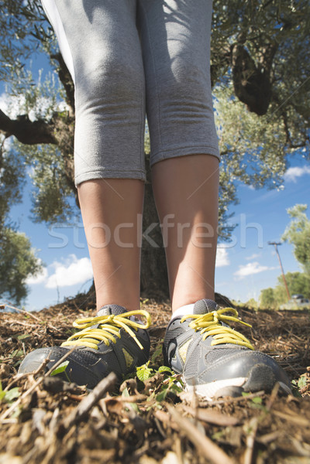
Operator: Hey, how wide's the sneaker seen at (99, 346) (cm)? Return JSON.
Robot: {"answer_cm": 9.3}
